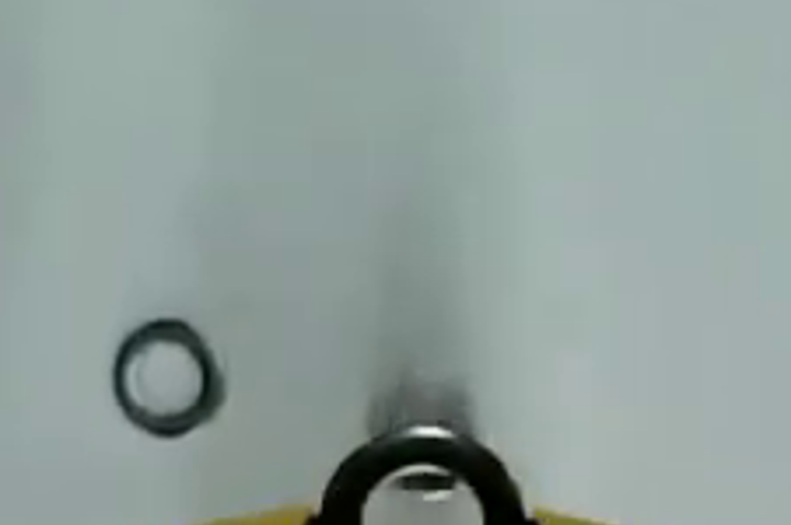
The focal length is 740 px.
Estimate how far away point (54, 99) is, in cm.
23.0
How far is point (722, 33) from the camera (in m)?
0.232
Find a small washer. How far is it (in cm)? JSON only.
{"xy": [169, 390], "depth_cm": 20.6}
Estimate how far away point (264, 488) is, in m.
0.199
